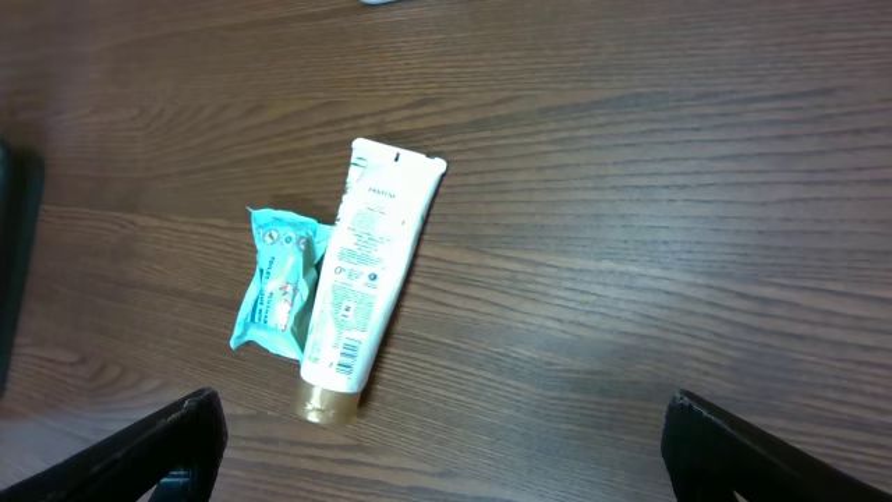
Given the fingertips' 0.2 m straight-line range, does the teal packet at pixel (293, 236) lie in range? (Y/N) N
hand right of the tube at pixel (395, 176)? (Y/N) Y
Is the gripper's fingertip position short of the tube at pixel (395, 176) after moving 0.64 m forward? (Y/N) N
